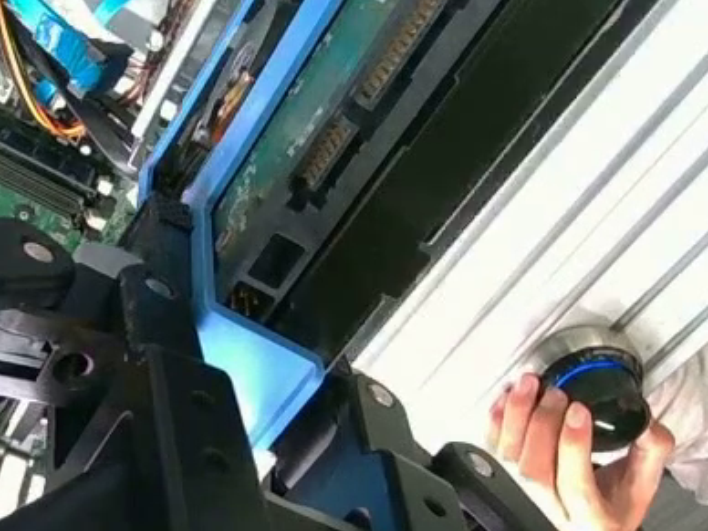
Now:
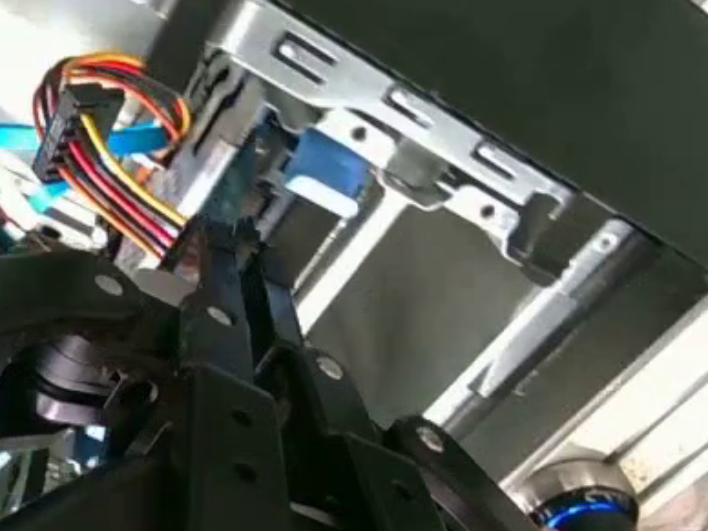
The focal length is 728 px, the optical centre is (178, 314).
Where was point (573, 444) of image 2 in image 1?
[581, 308]
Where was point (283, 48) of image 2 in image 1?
out of view
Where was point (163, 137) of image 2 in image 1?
out of view
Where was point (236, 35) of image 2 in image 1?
out of view
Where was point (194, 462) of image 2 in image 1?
on the gripper
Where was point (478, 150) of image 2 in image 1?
out of view
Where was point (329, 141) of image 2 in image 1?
out of view
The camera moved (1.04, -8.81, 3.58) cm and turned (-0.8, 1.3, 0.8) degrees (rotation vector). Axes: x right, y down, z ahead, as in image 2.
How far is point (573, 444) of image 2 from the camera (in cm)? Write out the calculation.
Same point in image 1: (581, 308)
Lens distortion: small
Without the rotation = (581, 308) rotated by (0.8, -1.3, -0.8) degrees = (560, 293)
Shift in y = 293 - 444 = -151 px
Pixels from centre = 293 - 314 = -21 px
Depth = (focal length * move down - pixels from centre * move ahead) / shift = (728 * (-8.81) - (-21) * 3.58) / (-151) = (-6413.68 - (-75.18)) / (-151) = -6338.5 / (-151) = 42.0 cm
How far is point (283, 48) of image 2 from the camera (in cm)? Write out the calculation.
Same point in image 1: out of view, so can't triangulate
Estimated depth: about 13.4 cm
